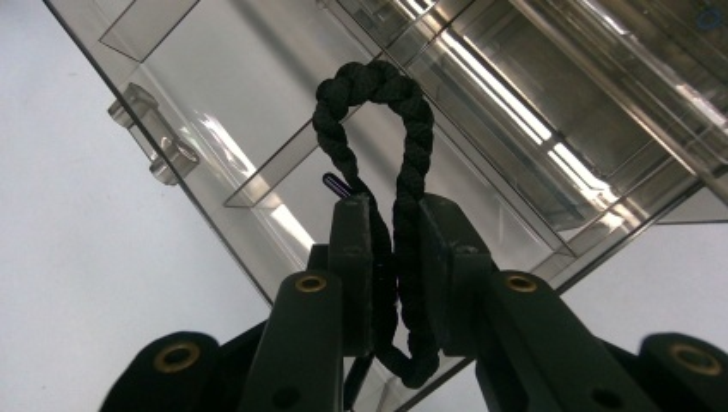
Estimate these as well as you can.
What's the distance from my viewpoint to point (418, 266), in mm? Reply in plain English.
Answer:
Point (418, 266) sits 98 mm from the camera.
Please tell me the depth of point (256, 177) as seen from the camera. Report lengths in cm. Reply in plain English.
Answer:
The camera sees point (256, 177) at a depth of 19.6 cm.
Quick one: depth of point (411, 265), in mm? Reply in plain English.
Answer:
The camera sees point (411, 265) at a depth of 98 mm.
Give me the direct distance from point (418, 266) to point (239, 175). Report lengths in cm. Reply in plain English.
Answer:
Point (418, 266) and point (239, 175) sit about 13.1 cm from each other.
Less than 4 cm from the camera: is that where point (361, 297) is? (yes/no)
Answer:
No
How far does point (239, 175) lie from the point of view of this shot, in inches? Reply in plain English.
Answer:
Point (239, 175) lies at roughly 7.8 in from the camera.
